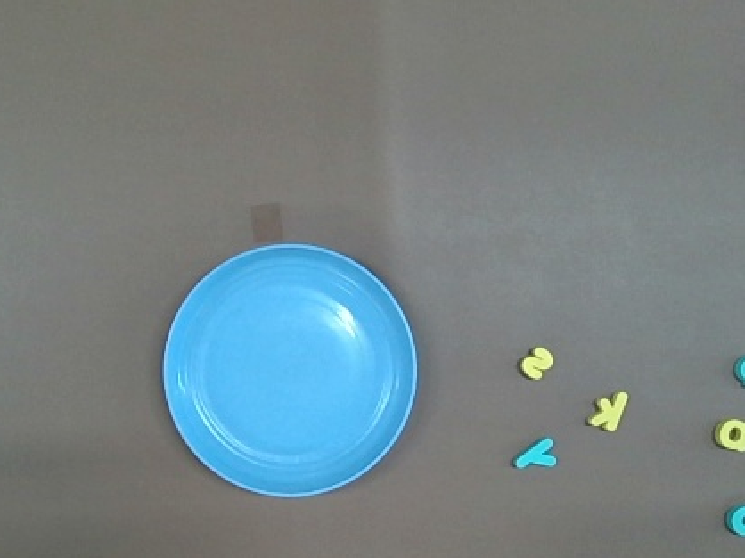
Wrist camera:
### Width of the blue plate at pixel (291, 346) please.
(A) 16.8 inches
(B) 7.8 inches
B

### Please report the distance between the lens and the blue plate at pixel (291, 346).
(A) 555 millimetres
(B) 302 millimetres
A

